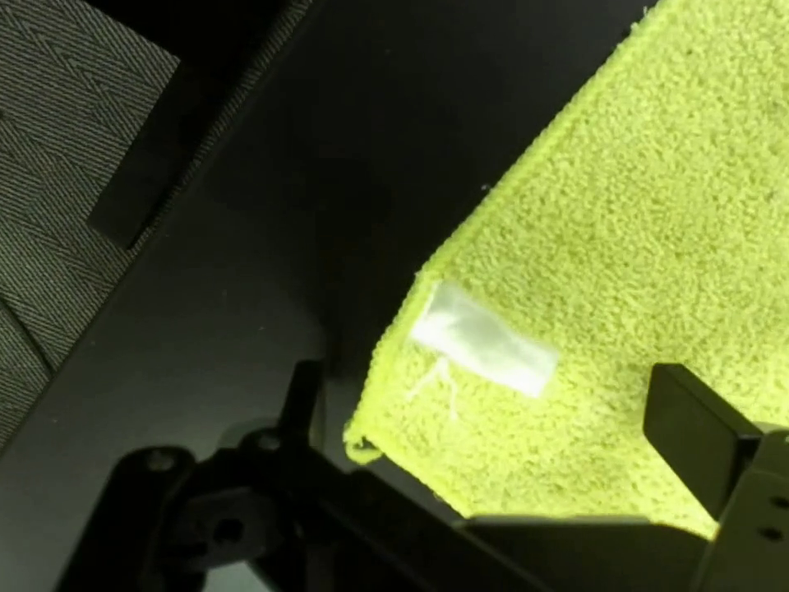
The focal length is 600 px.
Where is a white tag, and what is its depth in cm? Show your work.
Position in the image: (486, 339)
Endpoints: (426, 306), (550, 376)
Size in pixels = √((550 - 426)² + (376 - 306)²) = 142 px
Actual size ≈ 3.9 cm
Distance = focal length × actual size / size in pixels = 600 × 3.9 / 142 = 16.5 cm
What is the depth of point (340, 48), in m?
0.15
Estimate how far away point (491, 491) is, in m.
0.17
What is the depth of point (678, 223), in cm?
15.5
